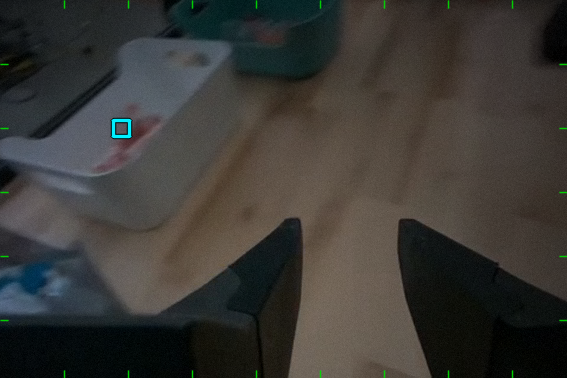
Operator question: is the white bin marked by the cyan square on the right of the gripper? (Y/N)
N
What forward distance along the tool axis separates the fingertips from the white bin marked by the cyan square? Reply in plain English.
0.317 m forward.
